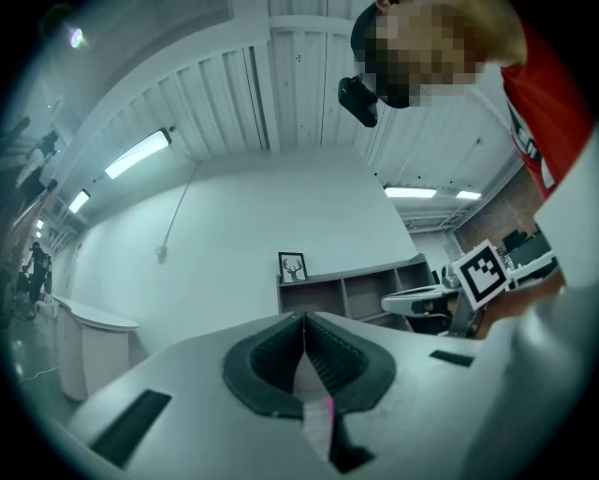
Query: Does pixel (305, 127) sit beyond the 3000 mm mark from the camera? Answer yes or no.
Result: No.
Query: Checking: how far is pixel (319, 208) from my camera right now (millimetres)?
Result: The z-distance from the camera to pixel (319, 208) is 1053 mm.
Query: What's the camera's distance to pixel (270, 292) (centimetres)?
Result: Pixel (270, 292) appears at a camera distance of 76.2 cm.
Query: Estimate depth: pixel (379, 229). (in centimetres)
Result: From the lens, pixel (379, 229) is about 95.2 cm away.
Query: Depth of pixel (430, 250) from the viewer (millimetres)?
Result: The depth of pixel (430, 250) is 3215 mm.
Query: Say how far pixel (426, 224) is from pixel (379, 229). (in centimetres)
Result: Measured in 3D, the distance from pixel (426, 224) to pixel (379, 229) is 389.7 cm.
